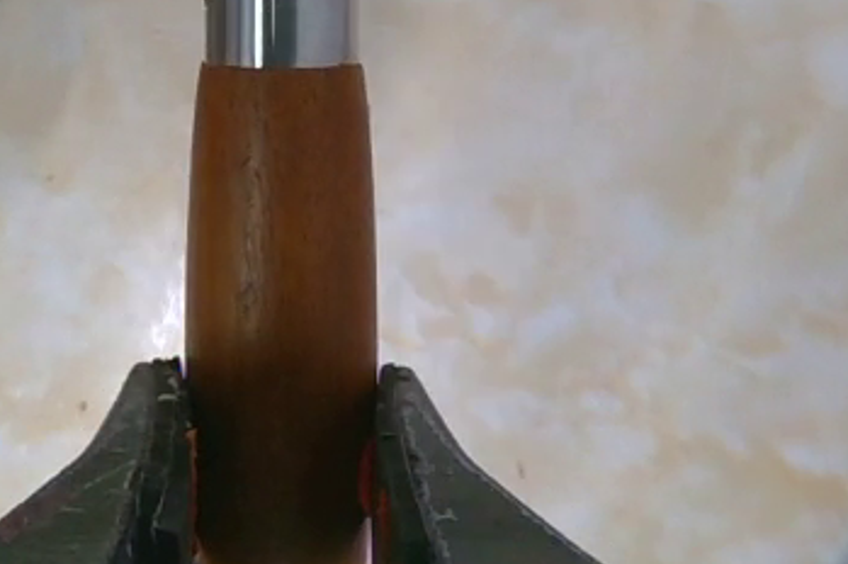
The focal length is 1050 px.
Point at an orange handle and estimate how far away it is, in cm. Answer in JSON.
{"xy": [278, 144], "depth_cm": 12.9}
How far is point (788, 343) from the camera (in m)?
0.237
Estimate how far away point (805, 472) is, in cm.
25.2
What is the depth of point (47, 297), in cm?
21.2
